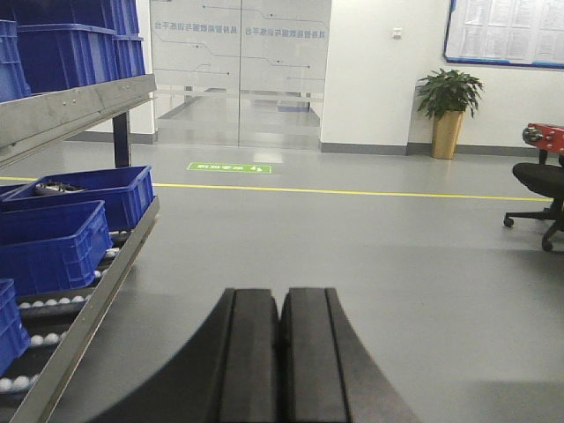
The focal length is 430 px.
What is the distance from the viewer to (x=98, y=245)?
54.35 inches

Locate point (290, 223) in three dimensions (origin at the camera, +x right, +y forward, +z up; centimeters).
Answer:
(10.1, 272.0, -20.3)

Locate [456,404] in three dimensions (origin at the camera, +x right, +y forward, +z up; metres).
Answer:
(0.568, 1.353, -0.667)

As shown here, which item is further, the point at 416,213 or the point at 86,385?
the point at 416,213

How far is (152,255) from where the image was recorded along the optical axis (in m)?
2.21

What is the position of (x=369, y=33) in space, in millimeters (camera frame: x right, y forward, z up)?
(985, 4491, 1631)

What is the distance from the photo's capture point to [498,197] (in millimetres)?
3434

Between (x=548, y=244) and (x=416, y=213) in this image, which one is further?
(x=416, y=213)

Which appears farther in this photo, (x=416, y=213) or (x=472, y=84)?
(x=472, y=84)

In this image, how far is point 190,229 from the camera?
255.3cm

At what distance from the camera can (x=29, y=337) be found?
40.23 inches

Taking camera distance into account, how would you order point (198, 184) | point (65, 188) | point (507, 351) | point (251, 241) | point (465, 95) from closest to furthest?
1. point (507, 351)
2. point (65, 188)
3. point (251, 241)
4. point (198, 184)
5. point (465, 95)

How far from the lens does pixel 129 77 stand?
61.99 inches

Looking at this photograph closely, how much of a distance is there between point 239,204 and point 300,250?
817mm

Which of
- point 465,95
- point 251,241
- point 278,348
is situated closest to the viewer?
point 278,348

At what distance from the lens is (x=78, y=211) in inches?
57.79

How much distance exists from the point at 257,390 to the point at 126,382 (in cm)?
148.6

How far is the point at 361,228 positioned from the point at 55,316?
1.92 meters

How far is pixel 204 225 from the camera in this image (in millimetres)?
2623

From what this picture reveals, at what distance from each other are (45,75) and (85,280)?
1.881ft

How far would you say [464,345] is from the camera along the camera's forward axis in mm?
1639

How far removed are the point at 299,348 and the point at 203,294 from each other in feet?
6.10

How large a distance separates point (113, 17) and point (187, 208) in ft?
5.22
